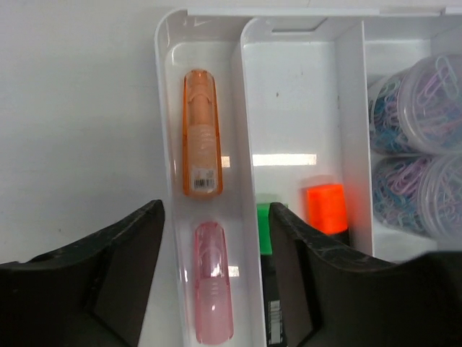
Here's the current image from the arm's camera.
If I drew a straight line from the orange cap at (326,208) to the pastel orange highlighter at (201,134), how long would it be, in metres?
0.100 metres

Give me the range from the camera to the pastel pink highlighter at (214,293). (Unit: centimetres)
19.5 centimetres

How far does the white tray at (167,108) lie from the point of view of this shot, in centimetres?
18.9 centimetres

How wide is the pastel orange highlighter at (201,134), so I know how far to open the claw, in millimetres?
24 millimetres

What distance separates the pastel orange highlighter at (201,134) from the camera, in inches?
7.3 inches

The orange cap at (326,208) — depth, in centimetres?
19.6 centimetres

